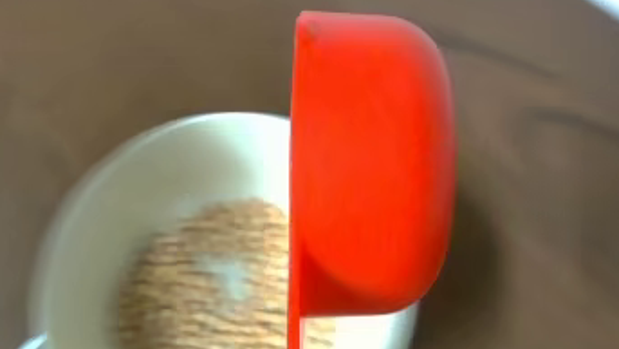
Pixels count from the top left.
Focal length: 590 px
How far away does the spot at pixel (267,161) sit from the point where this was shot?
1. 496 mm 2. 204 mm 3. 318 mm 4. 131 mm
3.
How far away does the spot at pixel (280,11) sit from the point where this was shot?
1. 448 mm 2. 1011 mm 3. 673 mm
1.
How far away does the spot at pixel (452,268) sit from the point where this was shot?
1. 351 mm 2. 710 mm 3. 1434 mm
1.
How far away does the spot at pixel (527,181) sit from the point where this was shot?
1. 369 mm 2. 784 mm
1.
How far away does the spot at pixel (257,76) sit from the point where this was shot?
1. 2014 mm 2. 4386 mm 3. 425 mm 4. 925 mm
3.
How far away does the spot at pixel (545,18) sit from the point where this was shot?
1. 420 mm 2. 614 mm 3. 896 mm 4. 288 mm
1.
